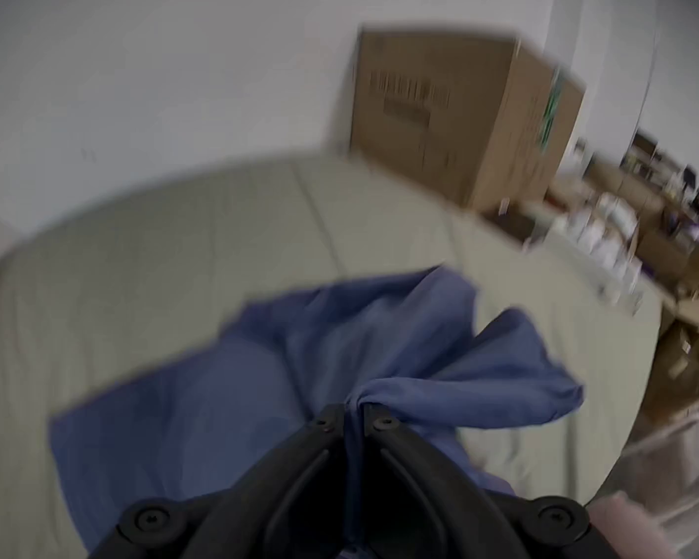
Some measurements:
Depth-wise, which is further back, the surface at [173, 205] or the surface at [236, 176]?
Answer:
The surface at [236, 176].
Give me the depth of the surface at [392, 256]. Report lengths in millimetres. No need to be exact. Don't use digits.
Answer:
Five hundred millimetres.
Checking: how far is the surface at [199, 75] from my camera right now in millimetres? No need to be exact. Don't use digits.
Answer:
Six hundred ten millimetres.
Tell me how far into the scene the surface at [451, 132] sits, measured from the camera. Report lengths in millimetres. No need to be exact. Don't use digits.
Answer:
Six hundred twenty-four millimetres.
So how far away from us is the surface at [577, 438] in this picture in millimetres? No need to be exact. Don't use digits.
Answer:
Two hundred fifty-eight millimetres.
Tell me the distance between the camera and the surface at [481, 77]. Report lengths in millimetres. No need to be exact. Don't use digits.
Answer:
Four hundred eighty-eight millimetres.
